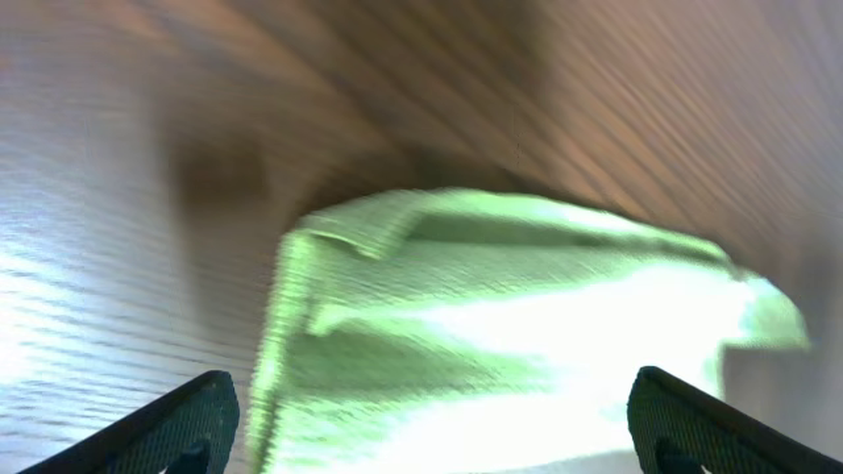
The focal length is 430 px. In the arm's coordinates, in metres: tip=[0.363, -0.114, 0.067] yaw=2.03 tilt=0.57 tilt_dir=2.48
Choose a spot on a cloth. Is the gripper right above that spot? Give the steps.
Cloth: at (478, 308)
Going straight down, the gripper lands at: (327, 296)
Error right in the picture: about 0.064 m
Error up in the picture: about -0.016 m
Picture right, in the arm's axes = (cos(yaw), sin(yaw)) = (cos(2.03), sin(2.03)) = (-0.443, 0.896)
Picture up, in the arm's axes = (-sin(yaw), cos(yaw)) = (-0.896, -0.443)
Move = error right * picture right + error up * picture up = 0.064 * (-0.443, 0.896) + (-0.016) * (-0.896, -0.443) = (-0.014, 0.064) m
Goal = tip + move = (0.363, -0.114) + (-0.014, 0.064) = (0.349, -0.050) m
Distance to move = sqrt((-0.014)^2 + 0.064^2) = 0.066 m
Lined up (within 0.02 m)? 0.066 >= 0.02, so no
